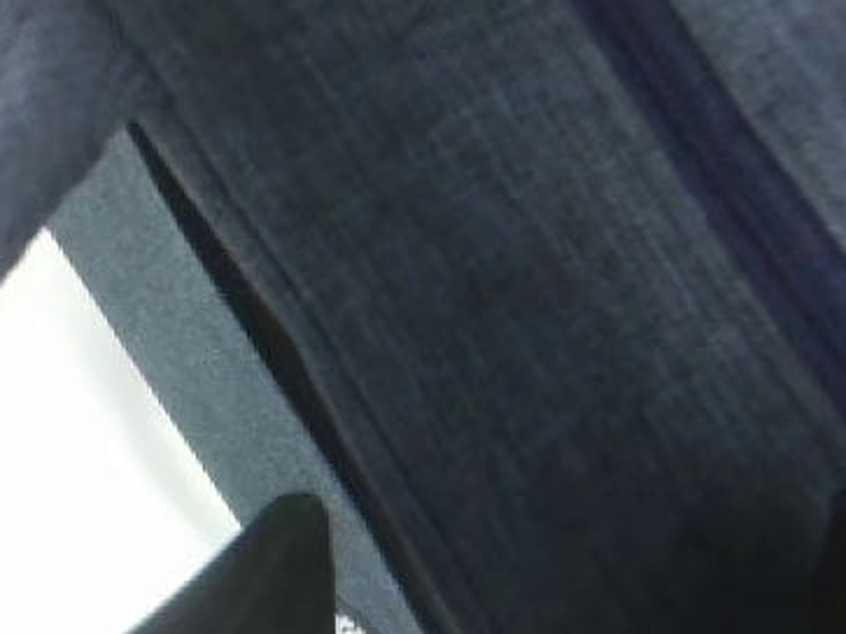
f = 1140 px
Give the vertical distance between the gripper's pointing direction and the bag @ (590, 168) in the hand-mounted camera view.
=> up by 1.8 inches
How far forward of the tool tip is the bag @ (590, 168), along the tool axis?
=> about 0.4 inches
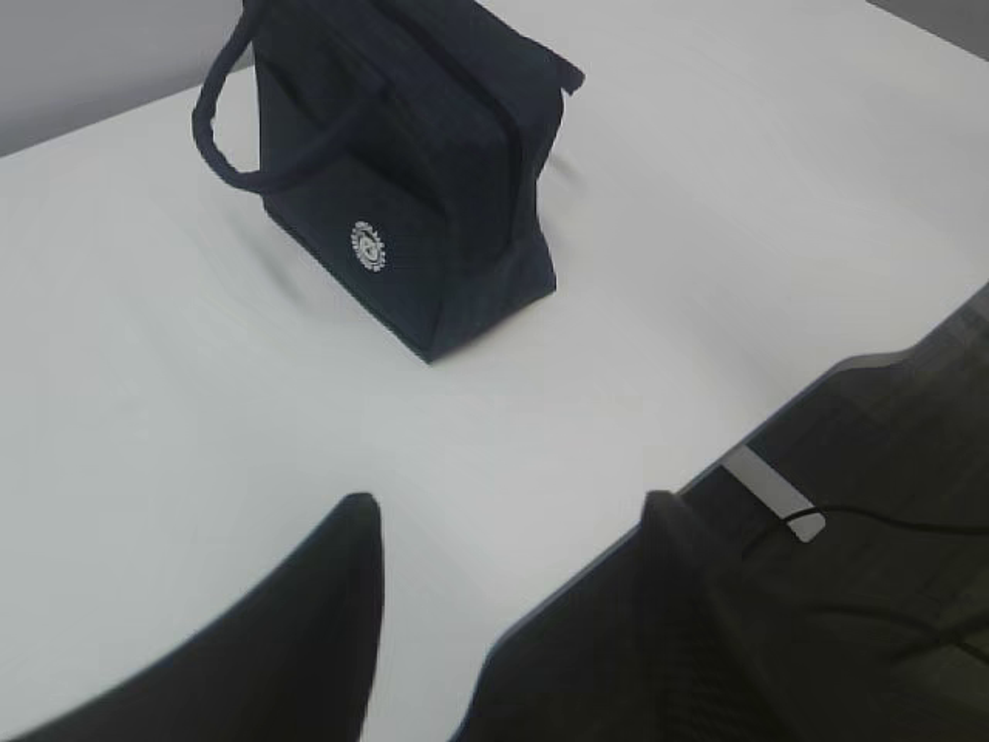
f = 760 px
Give the vertical distance between the gripper's pointing direction and the bag @ (410, 112) in the hand-mounted camera view.
=> up by 1.9 inches
How far forward of the tool tip is the bag @ (410, 112), along the tool axis?
=> about 12.5 inches
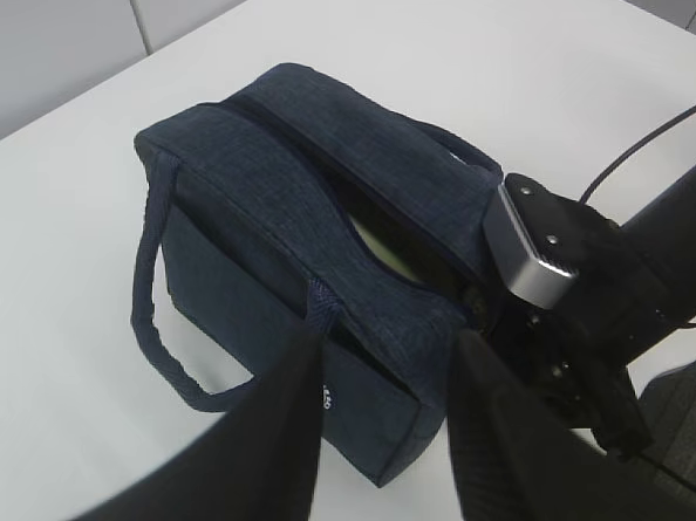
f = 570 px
How far forward of the tool tip is the bag @ (287, 184), along the tool axis?
=> about 7.2 inches
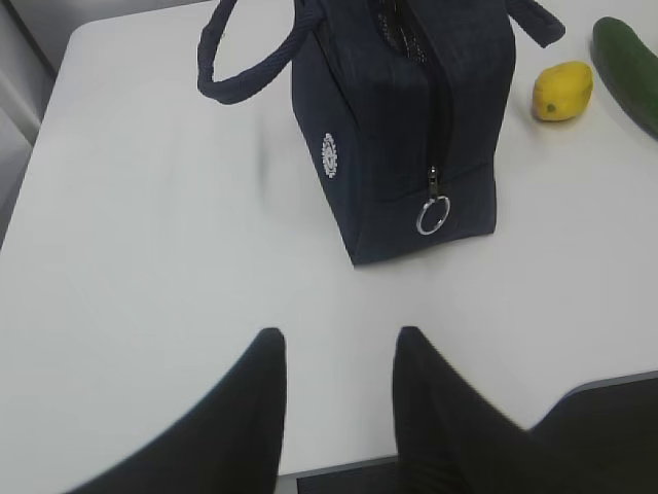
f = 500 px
How far forward of the tool tip is the bag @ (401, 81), along the tool axis?
=> about 5.7 inches
